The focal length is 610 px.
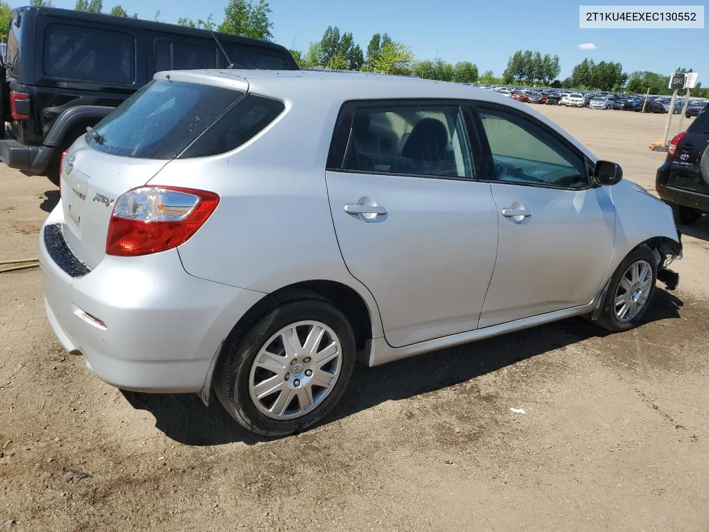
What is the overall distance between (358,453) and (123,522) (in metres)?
1.09

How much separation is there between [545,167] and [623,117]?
2030 inches

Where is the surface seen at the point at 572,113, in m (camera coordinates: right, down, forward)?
(17.89, -12.48, 50.00)

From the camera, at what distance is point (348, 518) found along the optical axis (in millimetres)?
2512

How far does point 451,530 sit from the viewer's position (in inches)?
97.6

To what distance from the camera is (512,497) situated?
271 centimetres

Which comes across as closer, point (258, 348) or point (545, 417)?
point (258, 348)

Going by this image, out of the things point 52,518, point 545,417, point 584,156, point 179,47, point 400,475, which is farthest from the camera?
point 179,47

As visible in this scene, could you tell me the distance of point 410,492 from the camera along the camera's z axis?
106 inches

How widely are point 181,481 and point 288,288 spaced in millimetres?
963

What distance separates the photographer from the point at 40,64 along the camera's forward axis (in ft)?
21.1

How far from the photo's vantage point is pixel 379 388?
3592mm

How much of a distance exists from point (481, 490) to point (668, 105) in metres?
79.9

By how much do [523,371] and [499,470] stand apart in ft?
3.83

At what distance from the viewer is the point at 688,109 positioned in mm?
60438

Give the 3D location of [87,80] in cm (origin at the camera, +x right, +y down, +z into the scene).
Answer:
(-295, -206, 675)

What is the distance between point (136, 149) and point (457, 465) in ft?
6.90

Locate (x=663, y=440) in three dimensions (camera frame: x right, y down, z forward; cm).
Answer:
(165, 93, 324)

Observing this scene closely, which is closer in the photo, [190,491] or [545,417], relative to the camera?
[190,491]

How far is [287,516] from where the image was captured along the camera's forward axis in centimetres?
250

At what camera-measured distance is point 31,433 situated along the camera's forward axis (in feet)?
9.50

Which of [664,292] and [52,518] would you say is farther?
[664,292]

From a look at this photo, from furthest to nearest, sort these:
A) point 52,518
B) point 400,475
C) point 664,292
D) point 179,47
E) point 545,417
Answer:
point 179,47, point 664,292, point 545,417, point 400,475, point 52,518
